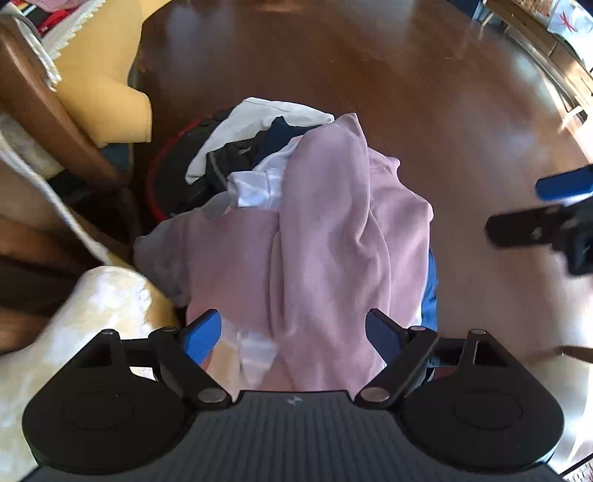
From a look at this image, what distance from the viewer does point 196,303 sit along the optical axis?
0.253 meters

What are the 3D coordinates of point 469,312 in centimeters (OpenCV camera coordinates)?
(40.5, 15.1, 53.8)

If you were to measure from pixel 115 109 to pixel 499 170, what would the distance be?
37.47 inches

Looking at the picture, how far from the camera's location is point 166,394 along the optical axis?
0.055 metres

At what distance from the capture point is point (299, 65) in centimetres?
76.0

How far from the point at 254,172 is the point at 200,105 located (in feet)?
1.901

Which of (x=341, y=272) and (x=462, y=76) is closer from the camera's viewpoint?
(x=341, y=272)

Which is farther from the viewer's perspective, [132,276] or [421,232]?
[421,232]

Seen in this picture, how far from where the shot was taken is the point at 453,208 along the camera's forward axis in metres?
0.615

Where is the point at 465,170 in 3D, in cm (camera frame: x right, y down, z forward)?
(48.3, -21.6, 65.5)

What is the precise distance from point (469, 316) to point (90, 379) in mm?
676

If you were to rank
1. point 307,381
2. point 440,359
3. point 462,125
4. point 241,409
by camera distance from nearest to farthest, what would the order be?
1. point 241,409
2. point 440,359
3. point 307,381
4. point 462,125

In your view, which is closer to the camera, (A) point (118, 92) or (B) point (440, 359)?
(B) point (440, 359)

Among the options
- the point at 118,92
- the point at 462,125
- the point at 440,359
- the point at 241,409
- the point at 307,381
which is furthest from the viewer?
the point at 462,125

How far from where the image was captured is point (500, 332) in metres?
0.521

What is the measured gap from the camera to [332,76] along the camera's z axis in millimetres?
744

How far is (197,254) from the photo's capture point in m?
0.265

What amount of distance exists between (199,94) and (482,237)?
2.939 ft

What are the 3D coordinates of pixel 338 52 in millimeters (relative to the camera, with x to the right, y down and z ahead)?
(154, -686, 794)

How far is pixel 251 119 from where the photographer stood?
477 mm

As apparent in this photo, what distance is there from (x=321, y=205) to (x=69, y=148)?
0.331 metres

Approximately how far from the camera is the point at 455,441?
0.130 ft

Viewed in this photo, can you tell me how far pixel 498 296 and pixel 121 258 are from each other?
0.799 m
